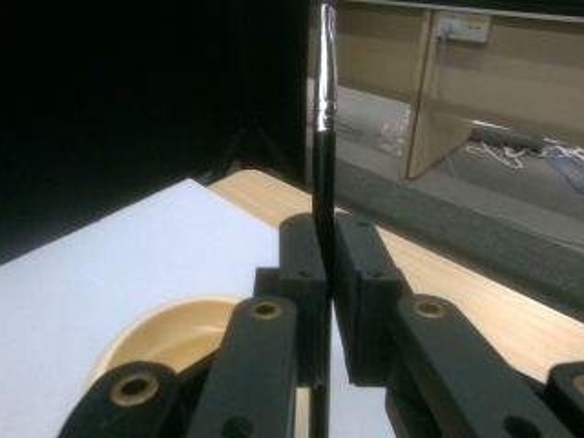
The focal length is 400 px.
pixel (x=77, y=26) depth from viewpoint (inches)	34.1
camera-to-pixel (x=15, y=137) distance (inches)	32.9
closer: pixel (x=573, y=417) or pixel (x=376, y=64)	pixel (x=573, y=417)
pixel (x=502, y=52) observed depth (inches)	52.3
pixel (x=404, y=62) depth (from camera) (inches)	62.1
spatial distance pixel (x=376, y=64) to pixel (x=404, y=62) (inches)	5.1
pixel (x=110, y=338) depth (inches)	12.0
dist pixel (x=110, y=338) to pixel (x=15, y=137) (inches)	29.4
